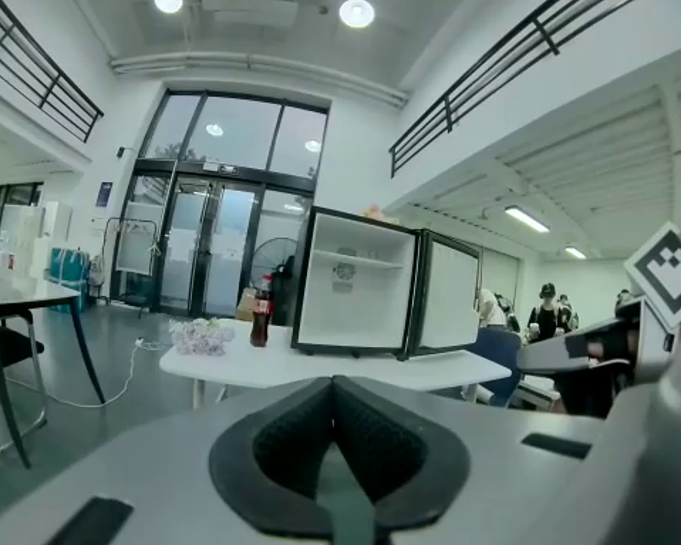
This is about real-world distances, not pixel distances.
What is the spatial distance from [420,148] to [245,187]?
9.802 feet

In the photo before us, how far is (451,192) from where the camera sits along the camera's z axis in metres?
3.161

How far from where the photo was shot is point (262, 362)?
55.9 cm

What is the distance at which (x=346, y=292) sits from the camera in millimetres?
928

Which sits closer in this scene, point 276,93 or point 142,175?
point 142,175

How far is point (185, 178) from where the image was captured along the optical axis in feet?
10.399

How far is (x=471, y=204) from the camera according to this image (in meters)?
3.405

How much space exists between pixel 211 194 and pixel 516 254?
24.128 feet

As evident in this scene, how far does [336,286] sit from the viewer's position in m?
0.915

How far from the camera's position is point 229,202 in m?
3.415

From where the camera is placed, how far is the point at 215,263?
3326 millimetres

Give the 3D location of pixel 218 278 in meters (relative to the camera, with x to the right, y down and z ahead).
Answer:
(-2.071, 0.094, 3.335)

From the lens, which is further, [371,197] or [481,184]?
[371,197]

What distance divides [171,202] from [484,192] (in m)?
5.185

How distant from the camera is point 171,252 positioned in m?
3.099

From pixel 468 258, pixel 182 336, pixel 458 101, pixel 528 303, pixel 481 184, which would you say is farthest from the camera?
pixel 528 303

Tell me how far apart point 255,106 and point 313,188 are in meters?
2.221

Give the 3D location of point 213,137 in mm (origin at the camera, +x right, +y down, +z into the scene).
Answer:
(-2356, -2564, 3289)

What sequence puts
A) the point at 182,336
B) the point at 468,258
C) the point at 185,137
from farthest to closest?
the point at 185,137
the point at 468,258
the point at 182,336

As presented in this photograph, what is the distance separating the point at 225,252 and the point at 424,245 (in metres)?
3.477

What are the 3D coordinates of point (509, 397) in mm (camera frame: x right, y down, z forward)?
(966, 705, 942)

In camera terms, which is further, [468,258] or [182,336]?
[468,258]

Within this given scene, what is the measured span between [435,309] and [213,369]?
0.744 meters
